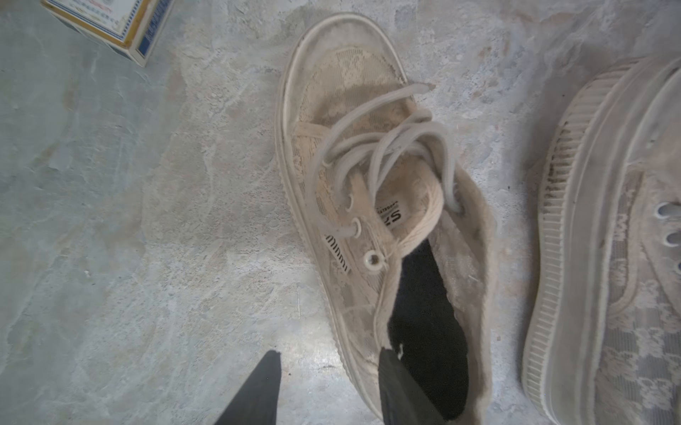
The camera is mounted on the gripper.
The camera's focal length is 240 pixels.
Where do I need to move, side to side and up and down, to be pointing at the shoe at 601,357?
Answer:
Shift it 0.189 m right and 0.065 m down.
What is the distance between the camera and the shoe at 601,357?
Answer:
I'd estimate 0.165 m.
